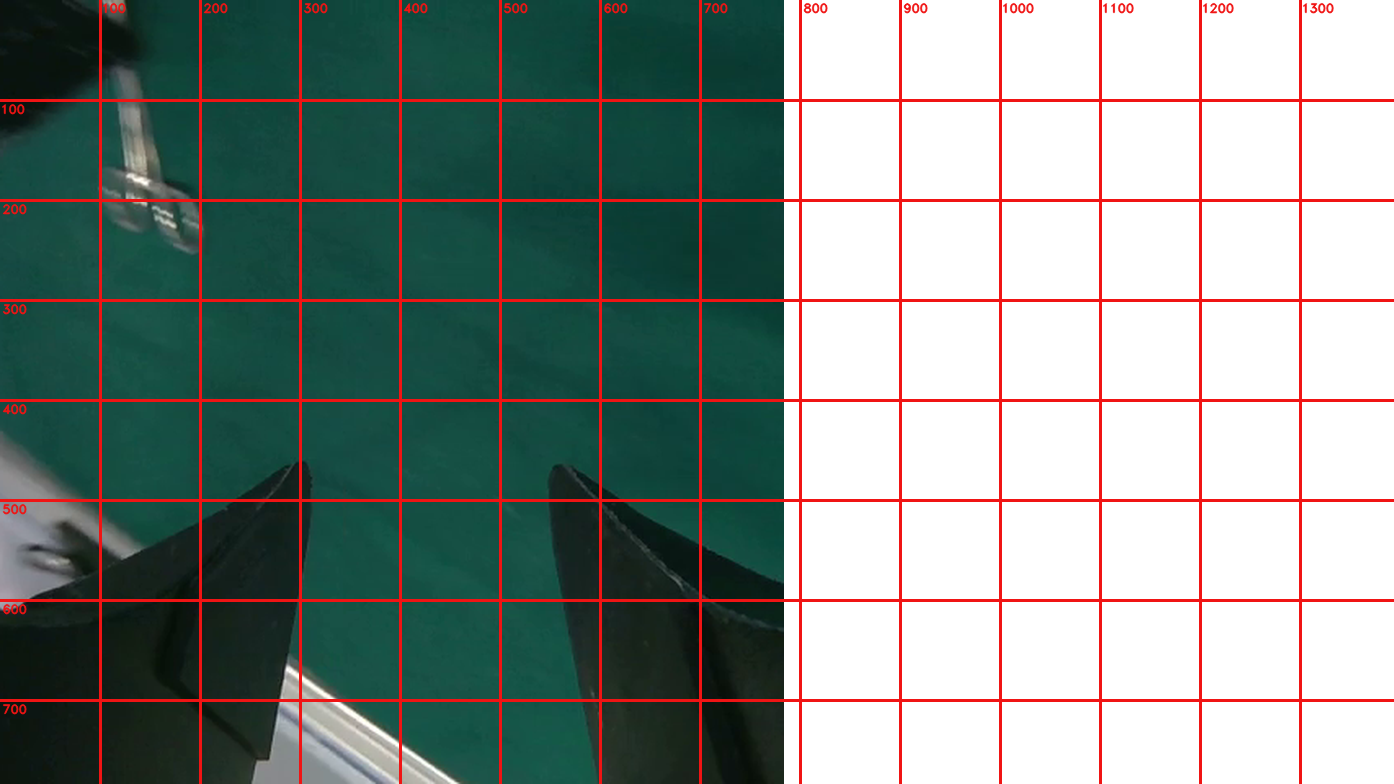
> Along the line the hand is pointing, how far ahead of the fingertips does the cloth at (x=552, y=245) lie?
roughly 8.4 cm
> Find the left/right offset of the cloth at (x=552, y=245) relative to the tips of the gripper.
3.8 cm right
